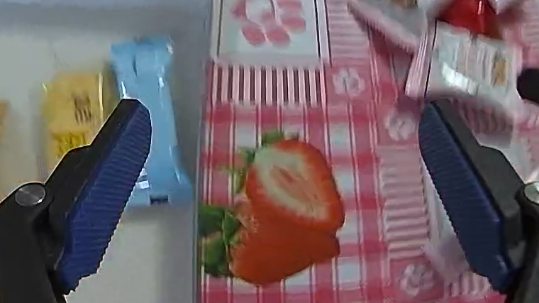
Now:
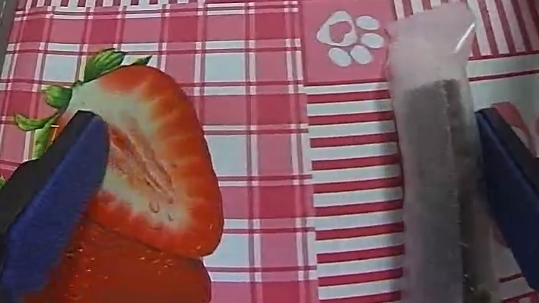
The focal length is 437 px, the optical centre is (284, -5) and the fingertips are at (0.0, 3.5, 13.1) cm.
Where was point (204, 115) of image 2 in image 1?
[331, 163]
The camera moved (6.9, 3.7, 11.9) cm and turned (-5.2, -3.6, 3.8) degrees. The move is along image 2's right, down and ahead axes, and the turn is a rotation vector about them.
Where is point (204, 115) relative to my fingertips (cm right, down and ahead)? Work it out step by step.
Match in image 1: (331, 163)
Lens distortion: small
Without the rotation = (331, 163) rotated by (5.2, 3.6, -3.8) degrees = (367, 116)
Parallax in x = 367 - 204 = 163 px
Pixels from centre = 367 - 284 = 83 px
Depth = (focal length · move right - pixels from centre · move ahead) / parallax = (437 · 6.9 - 83 · 11.9) / 163 = (3015.3 - 987.7) / 163 = 2027.6 / 163 = 12.4 cm
Right of the camera ≈ -2.4 cm
Down from the camera ≈ 3.6 cm
From the fingertips = (right, down, depth) - fingertips = (-2.4, 3.6, 12.4) - (0.0, 3.5, 13.1) = (-2.4, 0.1, -0.7) cm
Would closing now pinch that exact spot? maybe
